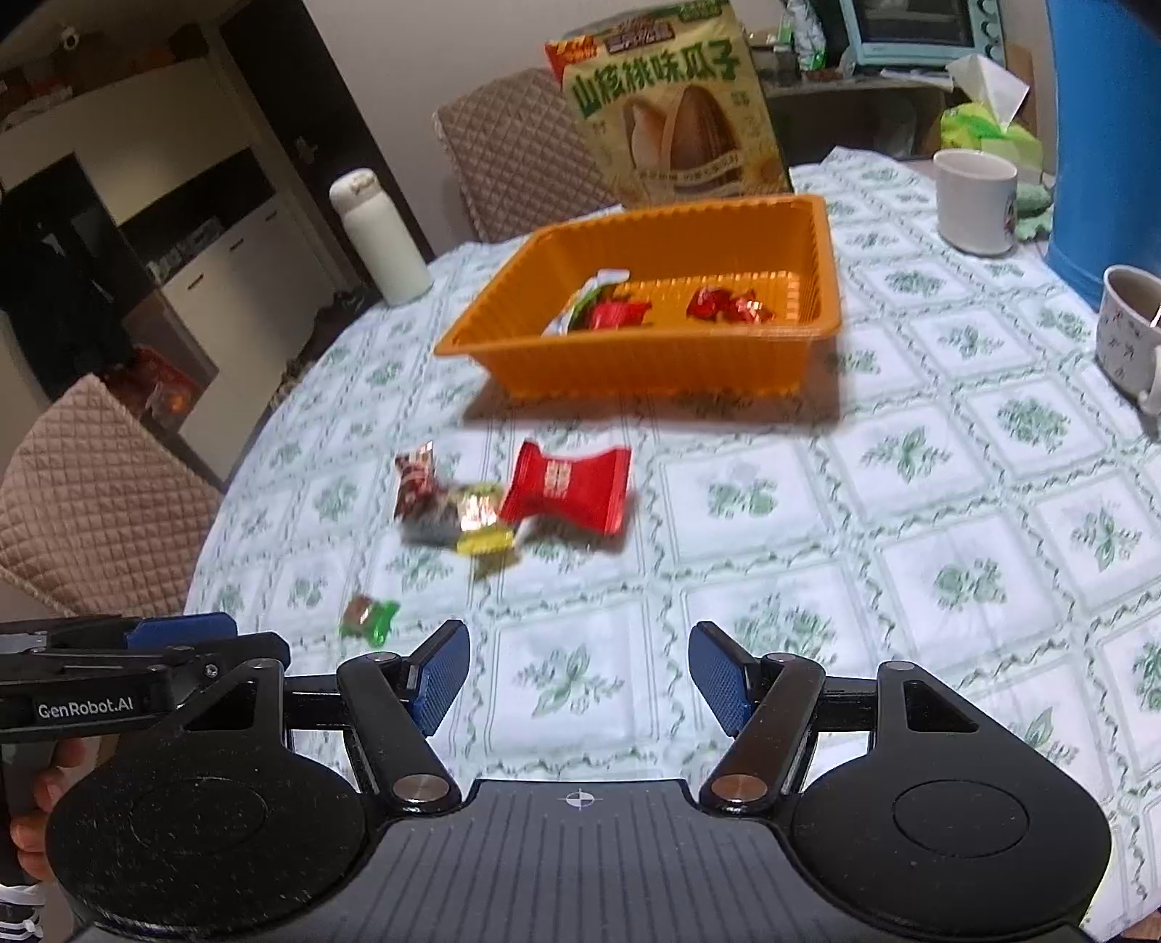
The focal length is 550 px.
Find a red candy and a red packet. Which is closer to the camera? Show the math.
Red candy: at (635, 313), depth ≈ 40.0 cm
Red packet: at (586, 492), depth ≈ 28.9 cm
Comparison: 28.9 < 40.0
Closer: red packet
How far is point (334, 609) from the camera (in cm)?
34.0
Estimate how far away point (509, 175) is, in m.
1.088
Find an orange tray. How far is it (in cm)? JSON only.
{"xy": [763, 244], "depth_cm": 40.9}
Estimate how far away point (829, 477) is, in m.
0.279
